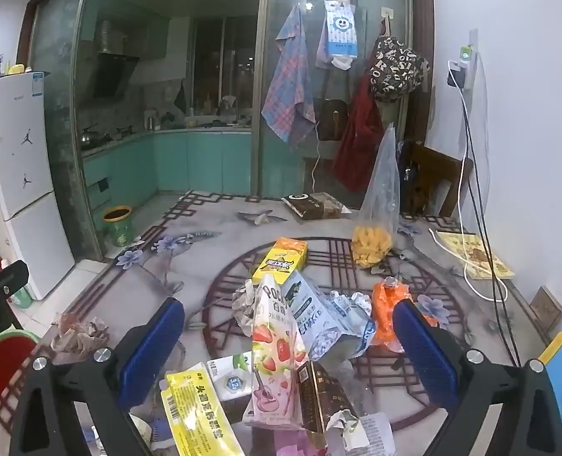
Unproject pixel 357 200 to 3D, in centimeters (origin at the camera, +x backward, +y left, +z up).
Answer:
(-120.7, -37.1, 13.6)

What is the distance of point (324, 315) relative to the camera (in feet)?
0.860

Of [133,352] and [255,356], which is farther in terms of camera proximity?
[255,356]

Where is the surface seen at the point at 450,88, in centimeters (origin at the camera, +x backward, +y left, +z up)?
(-72.8, -64.6, 54.0)

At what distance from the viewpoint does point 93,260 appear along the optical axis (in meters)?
1.590

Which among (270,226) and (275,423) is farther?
(270,226)

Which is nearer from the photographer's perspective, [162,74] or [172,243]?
[172,243]

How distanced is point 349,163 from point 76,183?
5.678ft

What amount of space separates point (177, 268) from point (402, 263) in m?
0.443

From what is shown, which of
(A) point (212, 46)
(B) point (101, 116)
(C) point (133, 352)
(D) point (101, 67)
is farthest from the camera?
(A) point (212, 46)

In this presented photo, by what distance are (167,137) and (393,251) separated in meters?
2.694

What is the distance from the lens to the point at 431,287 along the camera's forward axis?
1.377 feet

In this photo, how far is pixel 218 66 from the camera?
105.47 inches

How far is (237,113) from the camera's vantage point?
283.7cm

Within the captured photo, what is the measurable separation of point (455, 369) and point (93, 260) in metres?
2.169

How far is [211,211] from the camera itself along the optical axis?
26.35 inches

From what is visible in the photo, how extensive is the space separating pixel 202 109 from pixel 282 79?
7.675 feet

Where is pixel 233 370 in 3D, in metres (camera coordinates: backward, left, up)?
(-0.233, 0.049, -0.146)

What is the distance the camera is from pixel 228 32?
8.128ft

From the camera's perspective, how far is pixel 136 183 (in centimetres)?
233.7

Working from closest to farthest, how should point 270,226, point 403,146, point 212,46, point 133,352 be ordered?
point 133,352, point 270,226, point 403,146, point 212,46

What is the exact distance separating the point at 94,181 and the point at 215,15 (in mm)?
2480

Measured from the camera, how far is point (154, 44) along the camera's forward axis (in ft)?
7.557
